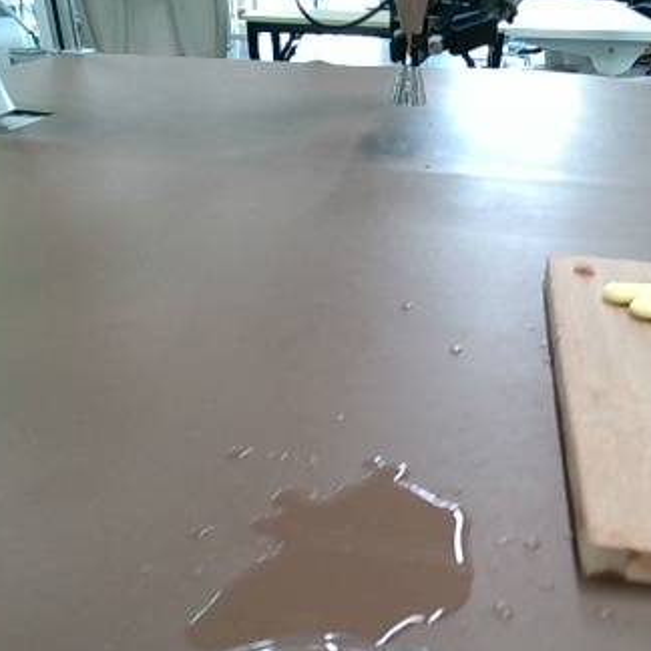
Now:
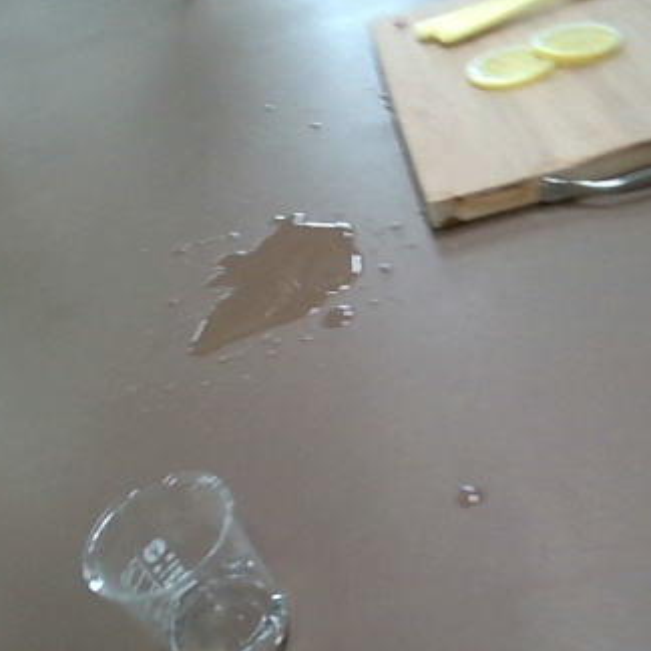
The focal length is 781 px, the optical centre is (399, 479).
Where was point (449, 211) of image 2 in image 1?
[613, 563]
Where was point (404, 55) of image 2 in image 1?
[585, 310]
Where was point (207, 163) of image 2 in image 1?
[314, 347]
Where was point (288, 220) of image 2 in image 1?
[387, 470]
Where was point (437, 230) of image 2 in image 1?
[586, 578]
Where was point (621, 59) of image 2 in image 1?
out of view
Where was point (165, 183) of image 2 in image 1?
[256, 352]
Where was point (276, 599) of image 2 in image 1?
out of view
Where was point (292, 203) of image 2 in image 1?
[398, 447]
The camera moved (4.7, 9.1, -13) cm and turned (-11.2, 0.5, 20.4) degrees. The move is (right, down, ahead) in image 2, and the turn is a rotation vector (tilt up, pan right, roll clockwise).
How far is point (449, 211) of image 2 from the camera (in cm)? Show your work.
Match in image 1: (613, 563)
Lens distortion: small
Corrected for the turn = (613, 563) rotated by (11.2, -0.5, -20.4) degrees = (596, 334)
Disparity in x = 596 - 449 = 147 px
Pixels from centre = 596 - 399 = 197 px
Depth = (focal length * move right - pixels from centre * move ahead) / disparity = (781 * 4.7 - 197 * (-13)) / 147 = (3670.7 - (-2561)) / 147 = 6231.7 / 147 = 42.4 cm
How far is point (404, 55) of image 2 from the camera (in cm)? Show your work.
Match in image 1: (585, 310)
Lens distortion: small
Corrected for the turn = (585, 310) rotated by (11.2, -0.5, -20.4) degrees = (487, 86)
Disparity in x = 487 - 404 = 83 px
Pixels from centre = 487 - 399 = 88 px
Depth = (focal length * move right - pixels from centre * move ahead) / disparity = (781 * 4.7 - 88 * (-13)) / 83 = (3670.7 - (-1144)) / 83 = 4814.7 / 83 = 58.0 cm
